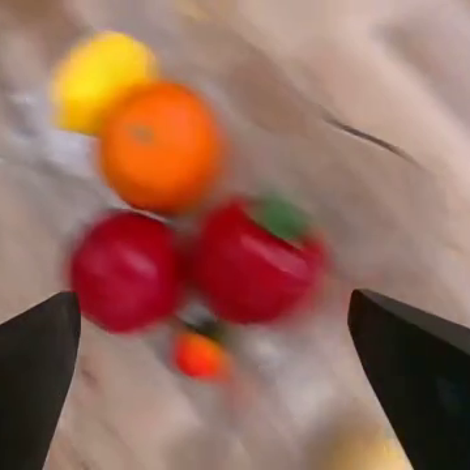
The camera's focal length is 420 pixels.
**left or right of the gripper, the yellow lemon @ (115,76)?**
Left

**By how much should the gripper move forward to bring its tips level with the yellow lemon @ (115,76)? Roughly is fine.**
About 14 cm

